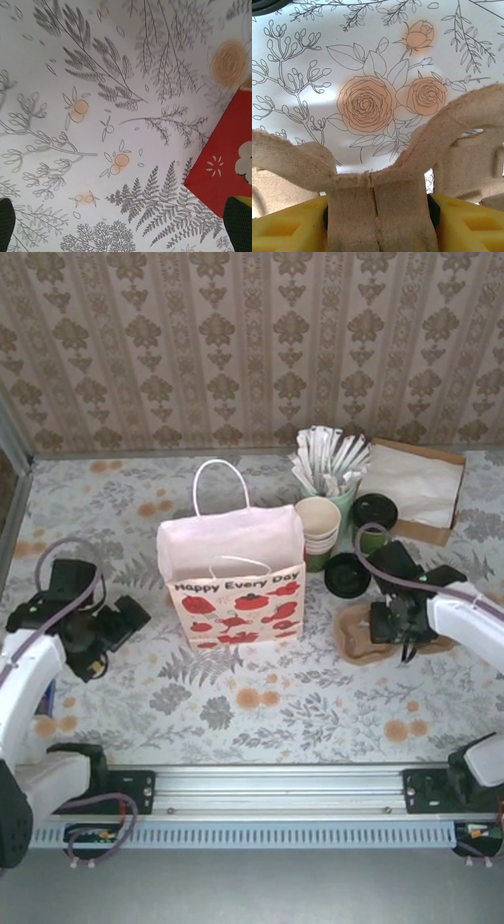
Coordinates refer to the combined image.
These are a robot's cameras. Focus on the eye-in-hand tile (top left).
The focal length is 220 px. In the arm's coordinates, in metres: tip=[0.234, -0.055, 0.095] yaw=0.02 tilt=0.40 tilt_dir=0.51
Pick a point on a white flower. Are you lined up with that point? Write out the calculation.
White flower: pixel (251, 155)
Spot straight below the gripper: (80, 146)
Error right in the picture: about 0.124 m
Error up in the picture: about -0.009 m
Picture right, in the arm's axes = (cos(yaw), sin(yaw)) = (cos(0.02), sin(0.02)) = (1.000, 0.020)
Picture up, in the arm's axes = (-sin(yaw), cos(yaw)) = (-0.020, 1.000)
Move = error right * picture right + error up * picture up = 0.124 * (1.000, 0.020) + (-0.009) * (-0.020, 1.000) = (0.124, -0.007) m
Target = tip + move = (0.234, -0.055) + (0.124, -0.007) = (0.358, -0.062) m
Distance to move = sqrt(0.124^2 + (-0.007)^2) = 0.124 m
Lined up (within 0.02 m)? 0.124 >= 0.02, so no
